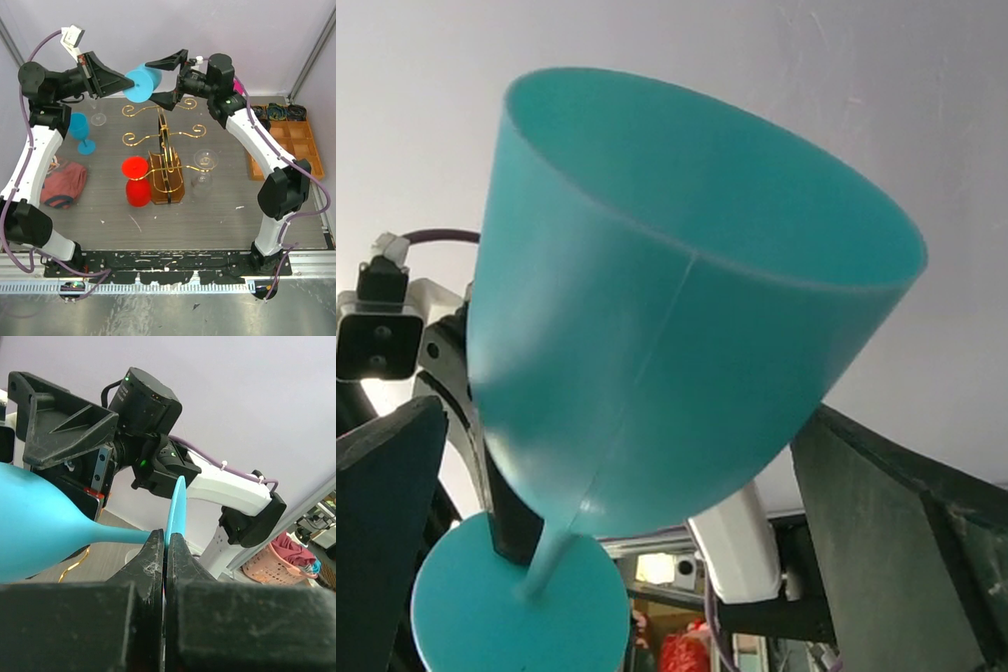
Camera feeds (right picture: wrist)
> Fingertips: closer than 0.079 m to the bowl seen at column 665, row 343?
Yes
